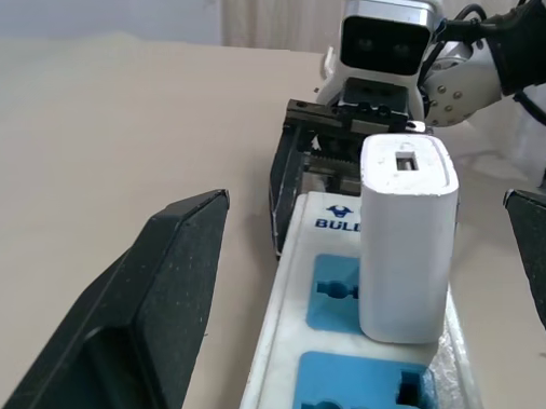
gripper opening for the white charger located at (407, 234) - 2.5 centimeters
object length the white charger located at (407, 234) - 6.3 centimeters
